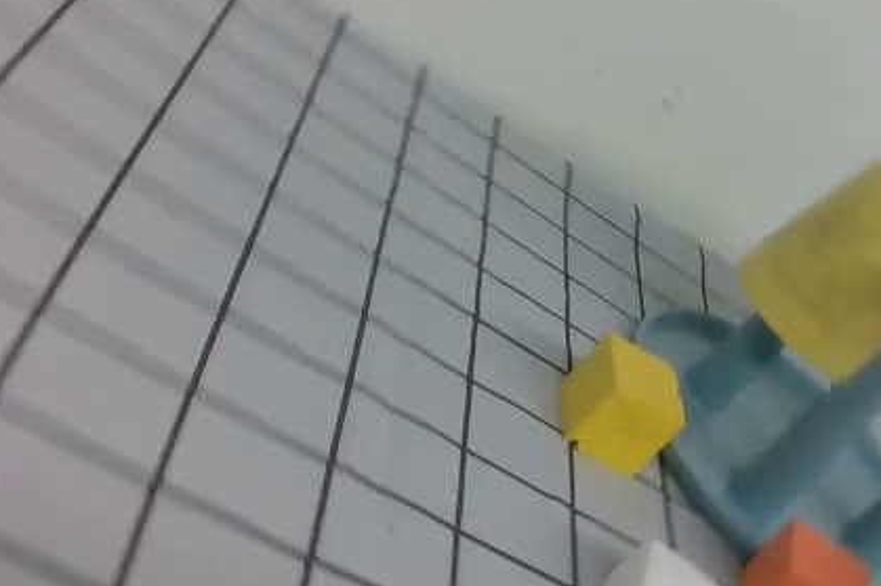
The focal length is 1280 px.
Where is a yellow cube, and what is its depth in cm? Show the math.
Position in the image: (621, 398)
Edge pixels: (580, 448), (663, 361)
Apparent span = √((663 - 580)² + (448 - 361)²) = 120 px
Physical span ≈ 4.9 cm
Depth = focal length × physical span / apparent span = 1280 × 4.9 / 120 = 52.3 cm
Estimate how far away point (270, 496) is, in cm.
36.7
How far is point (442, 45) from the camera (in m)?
0.654
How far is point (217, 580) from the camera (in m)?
0.335
